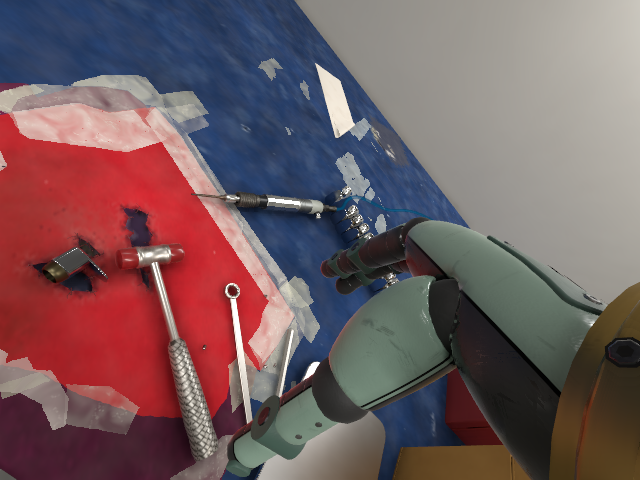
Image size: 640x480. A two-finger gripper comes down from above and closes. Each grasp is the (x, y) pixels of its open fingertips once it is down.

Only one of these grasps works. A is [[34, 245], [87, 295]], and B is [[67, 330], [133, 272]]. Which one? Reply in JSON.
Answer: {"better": "A", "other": "misses"}

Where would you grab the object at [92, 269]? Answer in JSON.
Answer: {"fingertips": [[37, 287], [94, 255]]}

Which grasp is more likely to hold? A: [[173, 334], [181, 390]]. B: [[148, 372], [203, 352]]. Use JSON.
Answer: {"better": "B", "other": "too_narrow"}

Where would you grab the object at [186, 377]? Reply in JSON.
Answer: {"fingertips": [[153, 351], [191, 339]]}

